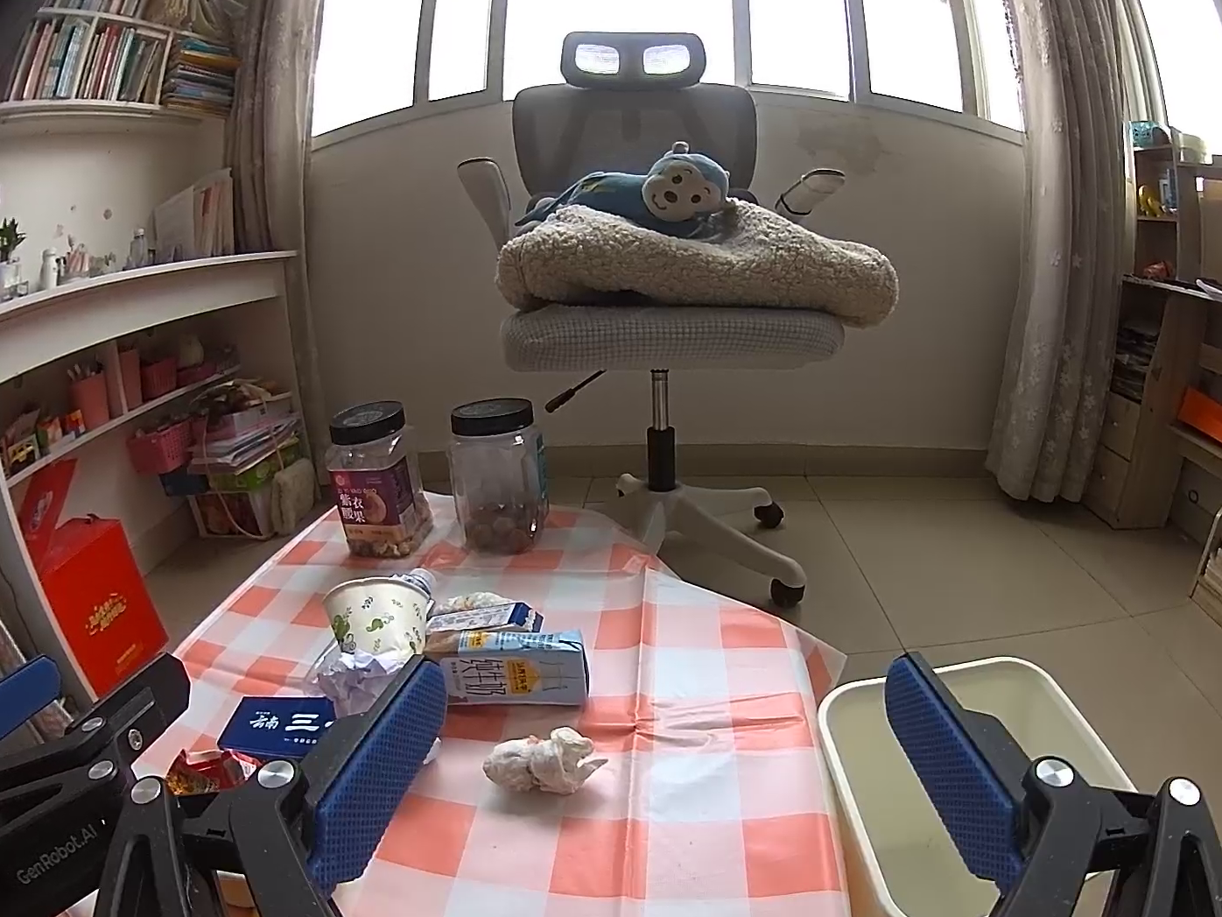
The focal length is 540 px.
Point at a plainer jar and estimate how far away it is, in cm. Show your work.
Position in the image: (499, 487)
Edge pixels: (451, 480), (546, 472)
Span in the image = sqrt((546 - 451)^2 + (480 - 472)^2) = 95 px
Actual span: about 10.7 cm
Distance = focal length * actual span / span in the image = 540 * 10.7 / 95 = 60.8 cm
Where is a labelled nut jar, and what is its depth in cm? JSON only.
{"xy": [376, 483], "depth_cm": 53.6}
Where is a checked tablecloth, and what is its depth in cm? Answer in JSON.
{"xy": [670, 885], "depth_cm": 24.9}
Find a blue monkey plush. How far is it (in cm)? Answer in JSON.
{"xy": [670, 189], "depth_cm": 63.0}
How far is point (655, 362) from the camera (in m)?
0.642
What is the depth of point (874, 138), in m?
1.121
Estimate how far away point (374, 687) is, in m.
0.299
